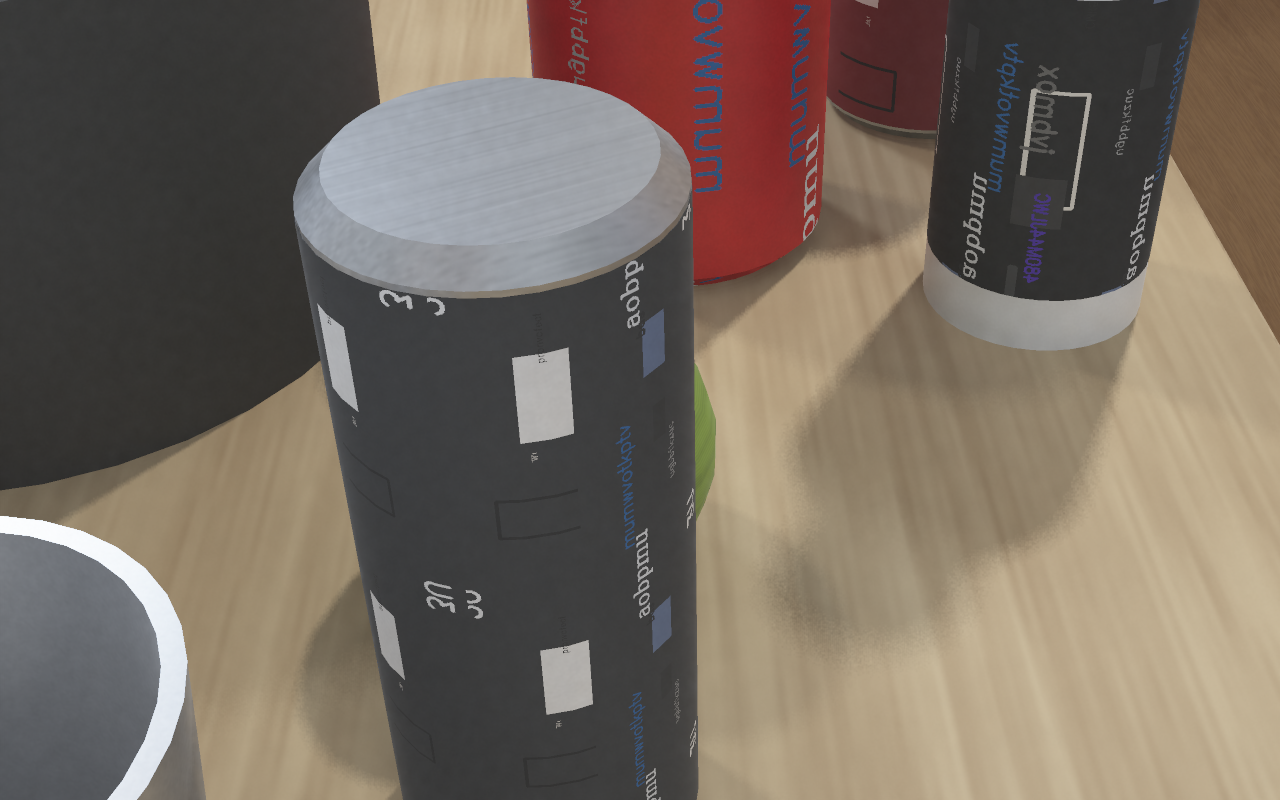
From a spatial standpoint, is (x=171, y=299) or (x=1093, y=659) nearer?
(x=1093, y=659)

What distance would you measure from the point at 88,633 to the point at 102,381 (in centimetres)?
16.1

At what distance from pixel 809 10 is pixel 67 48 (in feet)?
0.57

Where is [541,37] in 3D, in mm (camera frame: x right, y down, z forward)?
(-25, -90, 398)

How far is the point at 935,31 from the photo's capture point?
46.0cm

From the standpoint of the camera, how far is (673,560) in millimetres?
237

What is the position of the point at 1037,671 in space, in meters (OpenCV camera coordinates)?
(0.078, 0.053, 0.314)

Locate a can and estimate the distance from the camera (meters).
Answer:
(516, 432), 0.206 meters

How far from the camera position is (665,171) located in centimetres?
20.8

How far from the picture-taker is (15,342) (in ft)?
1.13

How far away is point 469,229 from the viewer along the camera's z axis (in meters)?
0.20

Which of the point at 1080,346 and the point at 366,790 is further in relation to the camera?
the point at 1080,346

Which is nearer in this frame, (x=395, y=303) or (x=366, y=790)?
(x=395, y=303)

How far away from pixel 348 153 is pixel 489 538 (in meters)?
0.06

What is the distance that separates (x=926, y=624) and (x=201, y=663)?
147mm

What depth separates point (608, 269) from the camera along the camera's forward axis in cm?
19.6

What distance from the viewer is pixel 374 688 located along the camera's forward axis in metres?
0.32

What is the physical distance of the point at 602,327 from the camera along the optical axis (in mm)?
201
